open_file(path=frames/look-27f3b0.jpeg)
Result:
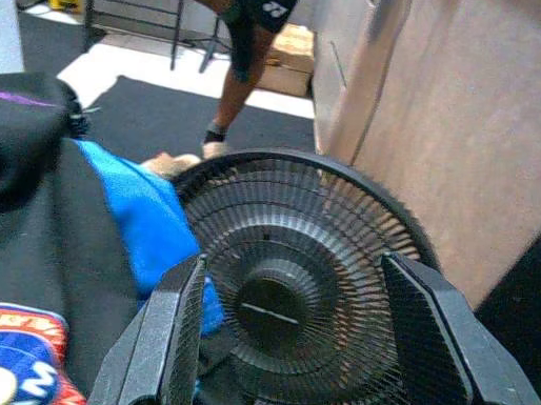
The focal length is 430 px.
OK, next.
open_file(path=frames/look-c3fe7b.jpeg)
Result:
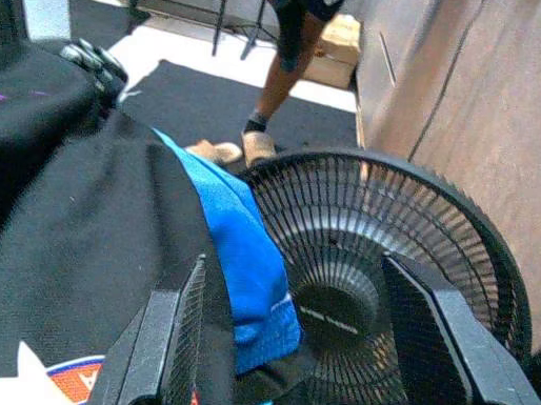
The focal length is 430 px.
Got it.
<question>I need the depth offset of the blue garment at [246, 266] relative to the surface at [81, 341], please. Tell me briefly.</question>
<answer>0.093m.</answer>
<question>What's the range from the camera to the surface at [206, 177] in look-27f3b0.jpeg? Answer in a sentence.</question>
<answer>I'd estimate 0.406m.</answer>
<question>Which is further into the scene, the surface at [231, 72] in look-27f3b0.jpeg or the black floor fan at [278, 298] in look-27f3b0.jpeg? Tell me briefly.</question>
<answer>The surface at [231, 72] in look-27f3b0.jpeg, by depth.</answer>
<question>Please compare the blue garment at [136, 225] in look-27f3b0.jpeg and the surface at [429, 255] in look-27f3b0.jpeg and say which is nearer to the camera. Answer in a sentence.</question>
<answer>That's the blue garment at [136, 225] in look-27f3b0.jpeg.</answer>
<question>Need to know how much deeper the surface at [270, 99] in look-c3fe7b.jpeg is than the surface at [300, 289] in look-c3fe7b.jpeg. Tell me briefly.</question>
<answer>Just about 0.887m.</answer>
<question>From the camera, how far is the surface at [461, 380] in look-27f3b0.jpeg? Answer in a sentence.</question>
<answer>It's 0.072m away.</answer>
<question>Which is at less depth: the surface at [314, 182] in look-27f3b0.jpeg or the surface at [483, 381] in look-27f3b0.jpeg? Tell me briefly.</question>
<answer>the surface at [483, 381] in look-27f3b0.jpeg</answer>
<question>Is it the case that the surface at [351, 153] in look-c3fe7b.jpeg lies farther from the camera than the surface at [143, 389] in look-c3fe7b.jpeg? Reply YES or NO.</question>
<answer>YES</answer>
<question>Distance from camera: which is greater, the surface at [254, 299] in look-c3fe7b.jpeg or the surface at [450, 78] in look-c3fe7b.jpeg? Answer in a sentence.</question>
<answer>I'd go with the surface at [450, 78] in look-c3fe7b.jpeg.</answer>
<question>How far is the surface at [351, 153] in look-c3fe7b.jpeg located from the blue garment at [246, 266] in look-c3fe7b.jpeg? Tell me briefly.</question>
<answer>Close to 0.182m.</answer>
